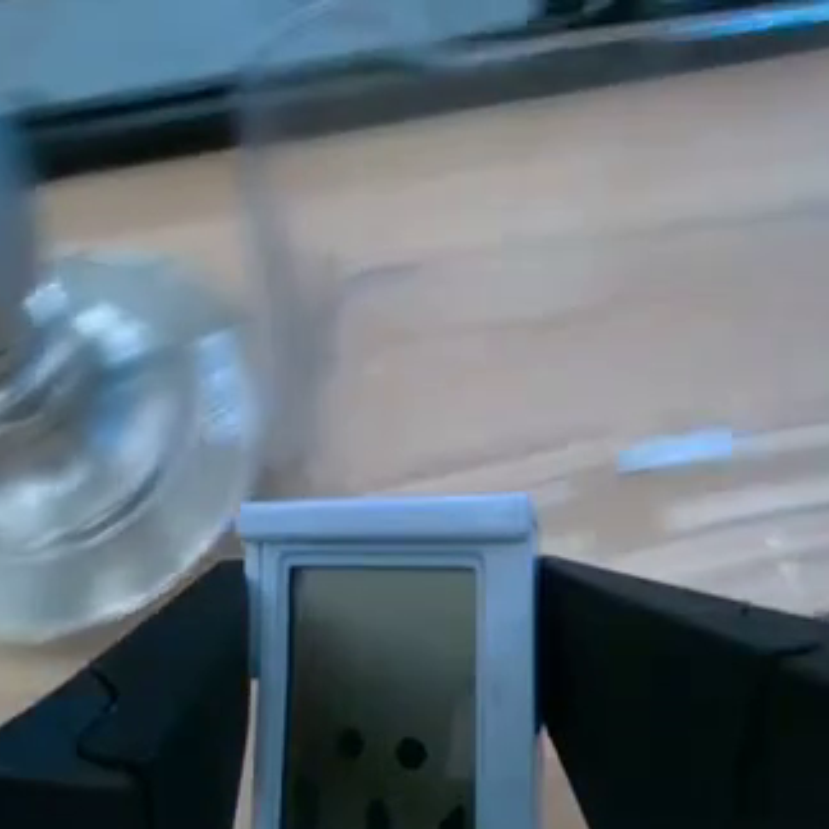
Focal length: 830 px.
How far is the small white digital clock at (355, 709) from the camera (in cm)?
9.0
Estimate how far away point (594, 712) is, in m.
0.086
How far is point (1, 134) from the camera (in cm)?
15.4
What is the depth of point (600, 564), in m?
0.259
